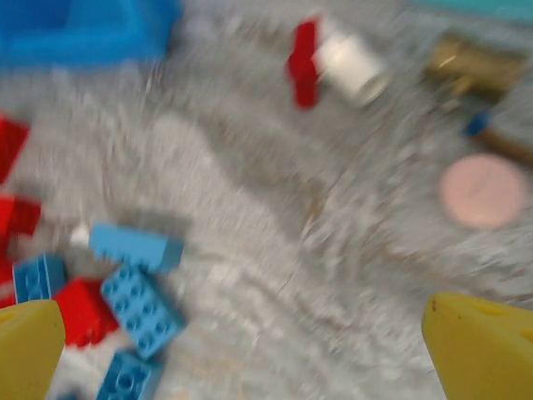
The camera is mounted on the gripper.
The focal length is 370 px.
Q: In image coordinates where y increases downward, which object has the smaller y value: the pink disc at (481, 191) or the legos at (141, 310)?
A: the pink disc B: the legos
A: A
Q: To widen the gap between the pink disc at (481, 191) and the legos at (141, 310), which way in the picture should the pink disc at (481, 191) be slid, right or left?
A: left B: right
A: B
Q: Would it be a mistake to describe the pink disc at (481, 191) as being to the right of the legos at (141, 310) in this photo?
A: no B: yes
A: A
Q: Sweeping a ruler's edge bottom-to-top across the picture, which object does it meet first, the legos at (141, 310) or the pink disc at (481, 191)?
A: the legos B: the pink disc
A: A
